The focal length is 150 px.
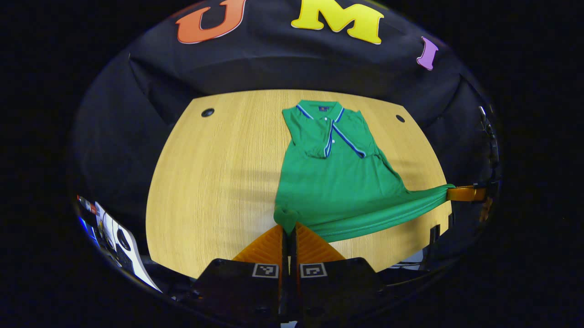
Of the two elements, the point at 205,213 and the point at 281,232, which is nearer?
the point at 281,232

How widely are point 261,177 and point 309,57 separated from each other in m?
0.457

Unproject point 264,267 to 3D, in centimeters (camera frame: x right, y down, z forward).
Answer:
(-1.5, 6.4, 6.3)

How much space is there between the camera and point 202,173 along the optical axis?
0.314m

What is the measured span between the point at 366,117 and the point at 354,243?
461mm

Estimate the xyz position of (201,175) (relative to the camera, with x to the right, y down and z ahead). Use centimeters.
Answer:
(-21.9, 2.2, 31.2)

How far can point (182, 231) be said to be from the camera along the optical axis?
0.775 feet

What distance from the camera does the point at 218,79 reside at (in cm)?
41.3

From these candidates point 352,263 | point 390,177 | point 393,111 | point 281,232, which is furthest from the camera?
point 393,111

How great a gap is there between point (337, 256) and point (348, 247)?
22.9 cm

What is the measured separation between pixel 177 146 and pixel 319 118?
459mm

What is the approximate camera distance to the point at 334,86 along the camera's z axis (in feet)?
1.567

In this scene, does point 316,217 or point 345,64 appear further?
point 345,64

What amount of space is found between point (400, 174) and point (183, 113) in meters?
0.806

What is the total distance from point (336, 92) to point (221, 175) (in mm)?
548

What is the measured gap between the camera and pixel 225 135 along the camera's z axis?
37.7cm

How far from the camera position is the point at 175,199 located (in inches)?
10.70

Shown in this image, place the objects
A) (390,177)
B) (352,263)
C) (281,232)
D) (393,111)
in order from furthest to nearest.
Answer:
1. (393,111)
2. (390,177)
3. (281,232)
4. (352,263)

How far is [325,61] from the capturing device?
14.20 inches

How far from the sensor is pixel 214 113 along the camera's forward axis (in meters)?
0.428

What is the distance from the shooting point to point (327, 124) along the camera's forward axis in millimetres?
403

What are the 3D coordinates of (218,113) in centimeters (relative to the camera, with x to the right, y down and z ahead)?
(-24.9, -21.1, 42.8)
